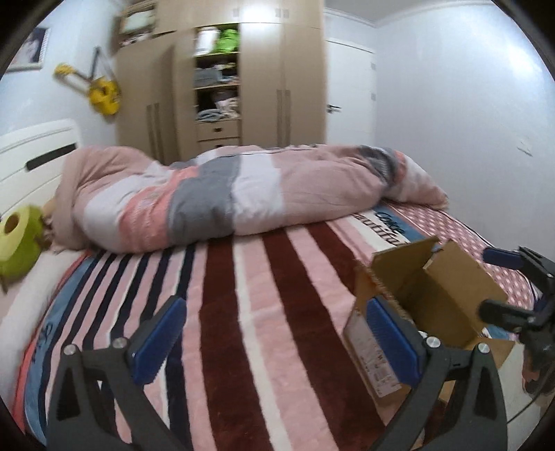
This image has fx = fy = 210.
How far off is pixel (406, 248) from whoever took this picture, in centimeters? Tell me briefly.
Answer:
Pixel (406, 248) appears at a camera distance of 23.1 centimeters.
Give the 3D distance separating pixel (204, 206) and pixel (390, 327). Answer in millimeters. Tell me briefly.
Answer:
The real-world distance between pixel (204, 206) and pixel (390, 327) is approximately 514 millimeters.
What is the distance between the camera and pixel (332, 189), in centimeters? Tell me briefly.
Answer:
Pixel (332, 189) has a depth from the camera of 63.6 centimeters.
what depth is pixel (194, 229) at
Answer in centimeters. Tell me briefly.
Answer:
The depth of pixel (194, 229) is 53.0 centimeters.
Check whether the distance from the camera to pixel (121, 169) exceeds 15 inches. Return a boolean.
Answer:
true
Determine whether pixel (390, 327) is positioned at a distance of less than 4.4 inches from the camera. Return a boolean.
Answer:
true
